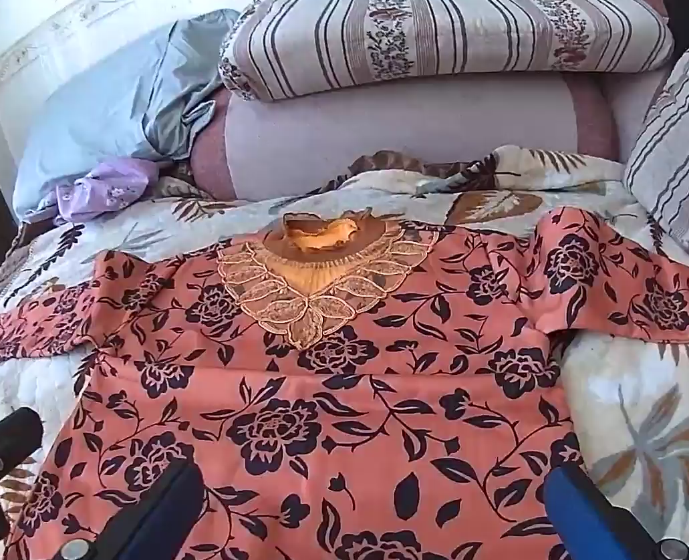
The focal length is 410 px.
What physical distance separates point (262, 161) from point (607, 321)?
1.943ft

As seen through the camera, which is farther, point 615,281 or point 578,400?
point 615,281

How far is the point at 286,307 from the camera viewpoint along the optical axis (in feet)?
1.436

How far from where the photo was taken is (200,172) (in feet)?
2.411

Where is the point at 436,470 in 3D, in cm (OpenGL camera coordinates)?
(6.3, -13.0, -25.6)

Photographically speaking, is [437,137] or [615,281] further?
[437,137]

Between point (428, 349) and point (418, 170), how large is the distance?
14.29 inches

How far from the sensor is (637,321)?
13.01 inches

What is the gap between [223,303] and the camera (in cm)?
46.4

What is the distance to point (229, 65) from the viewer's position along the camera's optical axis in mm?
569

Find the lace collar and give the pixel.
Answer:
[326, 283]

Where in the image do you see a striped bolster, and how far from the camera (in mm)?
(444, 39), 512 mm

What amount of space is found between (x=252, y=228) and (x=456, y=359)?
0.385 meters

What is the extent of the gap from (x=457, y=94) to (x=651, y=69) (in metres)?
0.376

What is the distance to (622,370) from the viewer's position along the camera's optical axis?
0.300m

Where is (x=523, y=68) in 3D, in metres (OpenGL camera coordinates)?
(0.281, 0.357, -0.565)

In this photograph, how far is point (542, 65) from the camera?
55.0cm

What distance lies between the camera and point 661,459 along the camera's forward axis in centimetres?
21.9
